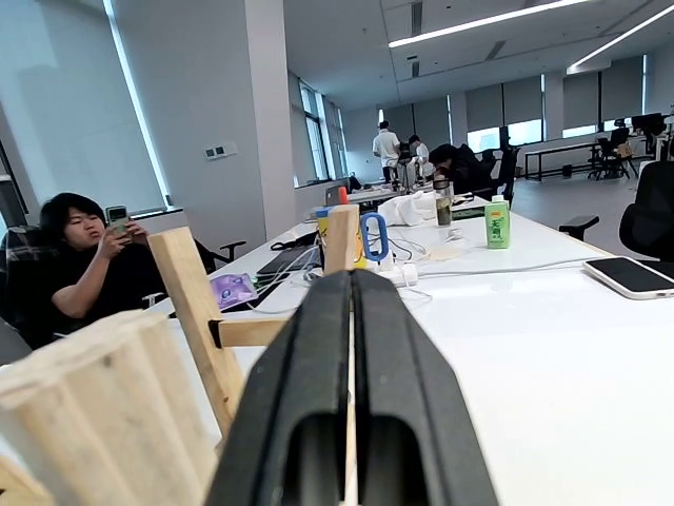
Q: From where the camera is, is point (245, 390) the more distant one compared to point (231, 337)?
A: no
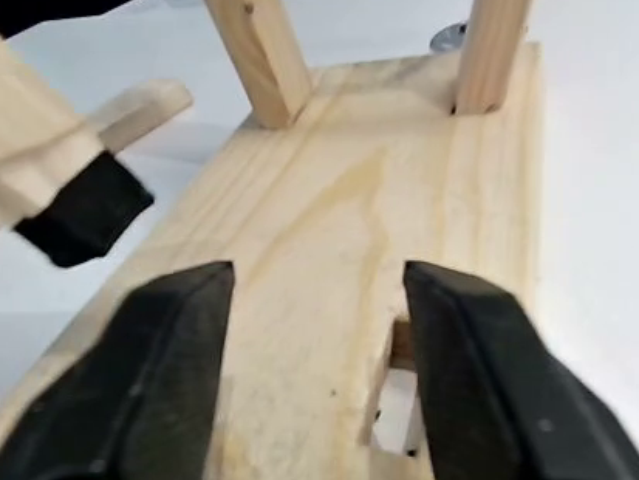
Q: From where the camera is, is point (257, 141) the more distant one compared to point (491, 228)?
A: yes
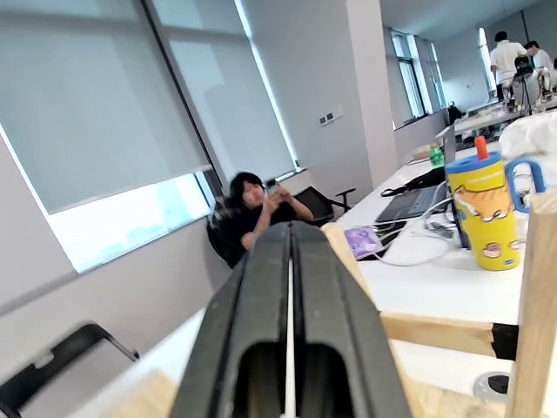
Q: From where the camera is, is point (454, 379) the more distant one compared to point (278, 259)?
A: yes
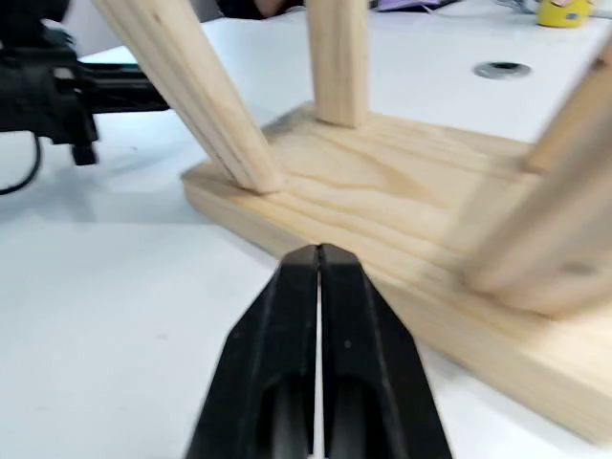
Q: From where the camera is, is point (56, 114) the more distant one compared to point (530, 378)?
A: yes
